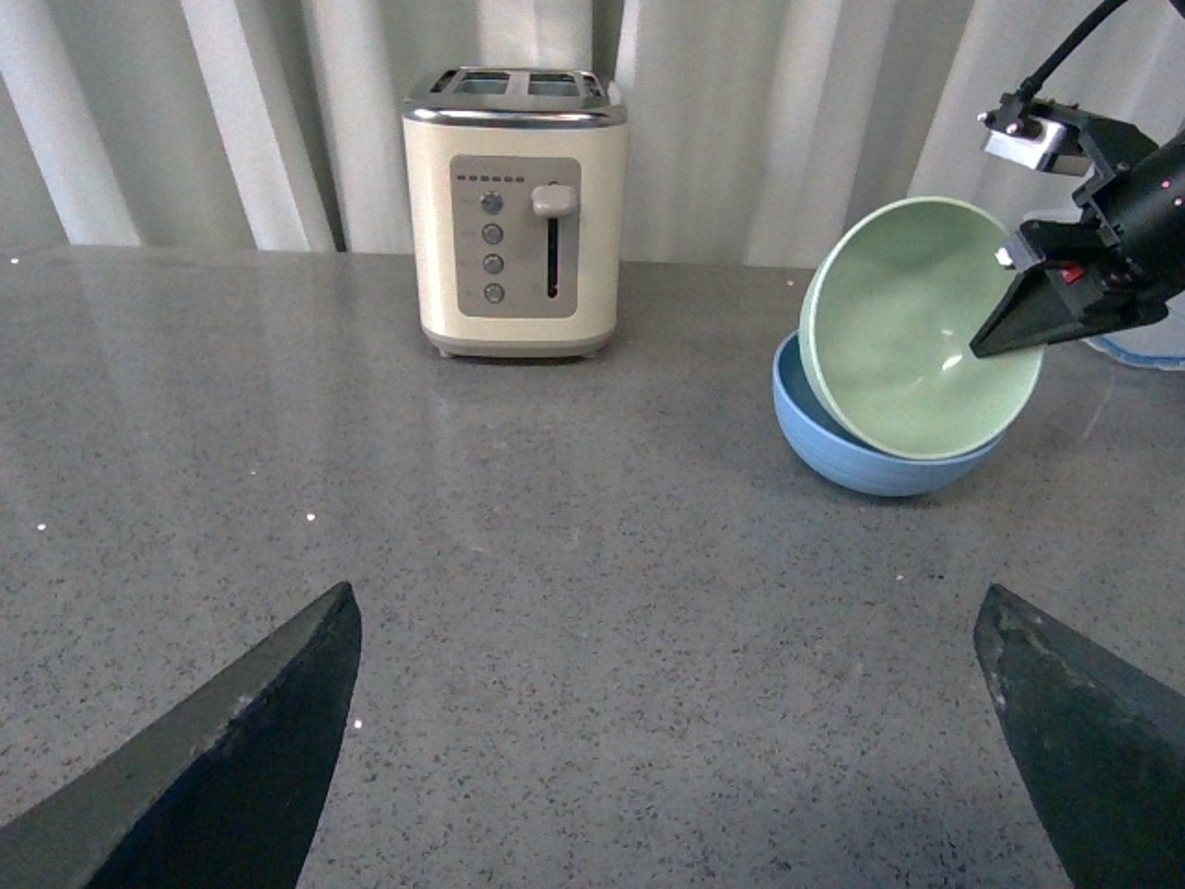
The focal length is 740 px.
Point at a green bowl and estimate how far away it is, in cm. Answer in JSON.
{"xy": [902, 295], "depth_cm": 44.3}
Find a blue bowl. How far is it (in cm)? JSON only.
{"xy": [828, 449], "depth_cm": 41.5}
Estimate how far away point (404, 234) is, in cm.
76.5
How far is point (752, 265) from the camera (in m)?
0.790
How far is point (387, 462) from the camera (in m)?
0.451
